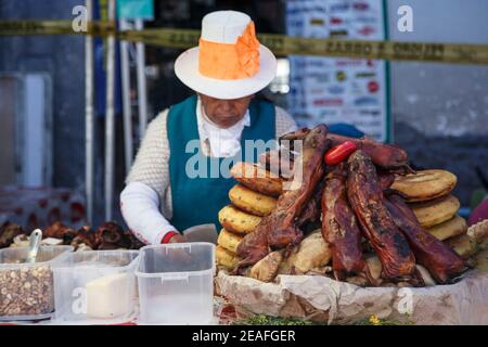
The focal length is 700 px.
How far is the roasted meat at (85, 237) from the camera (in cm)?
292.6
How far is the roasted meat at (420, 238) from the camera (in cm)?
214.5
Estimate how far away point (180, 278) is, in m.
2.174
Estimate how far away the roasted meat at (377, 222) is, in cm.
210.7
